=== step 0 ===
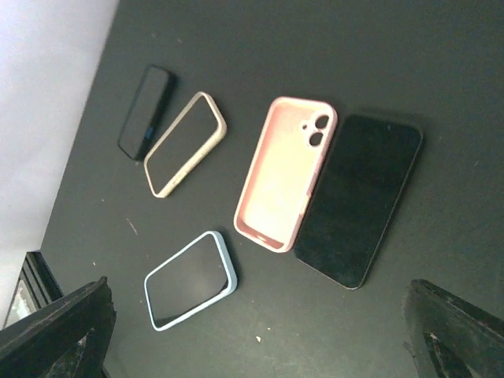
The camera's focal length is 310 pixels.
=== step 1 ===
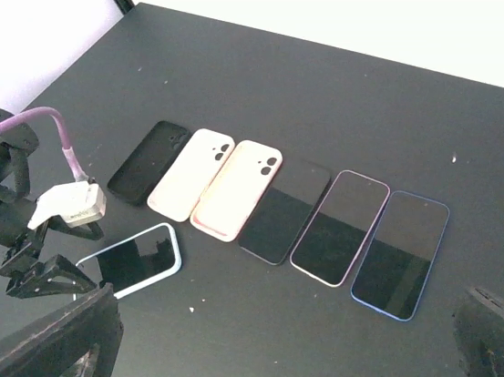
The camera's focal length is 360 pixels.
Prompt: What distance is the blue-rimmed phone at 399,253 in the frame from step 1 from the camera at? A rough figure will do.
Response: 0.41 metres

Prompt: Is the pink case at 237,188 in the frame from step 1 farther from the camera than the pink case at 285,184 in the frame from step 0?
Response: yep

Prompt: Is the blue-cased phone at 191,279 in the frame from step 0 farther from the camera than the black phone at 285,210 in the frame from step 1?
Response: nope

